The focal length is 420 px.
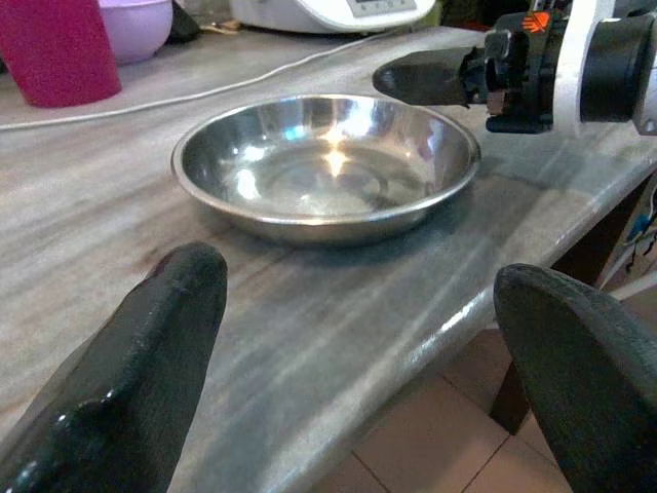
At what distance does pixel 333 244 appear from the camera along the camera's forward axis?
0.635 ft

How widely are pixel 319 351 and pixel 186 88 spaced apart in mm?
351

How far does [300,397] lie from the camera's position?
140 mm

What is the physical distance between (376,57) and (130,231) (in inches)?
15.43

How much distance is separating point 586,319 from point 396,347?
0.09 metres

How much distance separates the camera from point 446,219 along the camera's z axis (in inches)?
8.60

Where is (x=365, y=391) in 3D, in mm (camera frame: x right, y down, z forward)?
(11, 51, 143)

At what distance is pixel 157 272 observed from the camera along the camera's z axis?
0.267 ft

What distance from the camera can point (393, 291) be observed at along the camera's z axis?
17.8cm

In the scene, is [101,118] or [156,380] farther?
[101,118]

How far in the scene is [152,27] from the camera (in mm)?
475

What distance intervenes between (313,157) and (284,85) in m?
0.19

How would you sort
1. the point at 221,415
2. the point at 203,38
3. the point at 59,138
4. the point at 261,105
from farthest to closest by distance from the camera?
the point at 203,38, the point at 59,138, the point at 261,105, the point at 221,415

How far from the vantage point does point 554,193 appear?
0.779 ft

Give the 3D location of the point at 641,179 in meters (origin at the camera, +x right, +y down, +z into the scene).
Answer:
(0.198, -0.042, 0.267)

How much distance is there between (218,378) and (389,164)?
0.17m

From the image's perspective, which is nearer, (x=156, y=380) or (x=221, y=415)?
(x=156, y=380)

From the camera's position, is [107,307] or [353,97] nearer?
[107,307]

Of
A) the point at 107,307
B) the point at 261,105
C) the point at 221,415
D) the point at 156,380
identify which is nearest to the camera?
the point at 156,380

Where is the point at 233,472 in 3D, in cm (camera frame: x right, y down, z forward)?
(-2.9, 6.7, 12.0)

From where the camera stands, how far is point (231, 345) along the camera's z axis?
0.509 ft

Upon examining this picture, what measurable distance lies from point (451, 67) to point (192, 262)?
193mm

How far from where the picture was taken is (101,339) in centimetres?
6.3
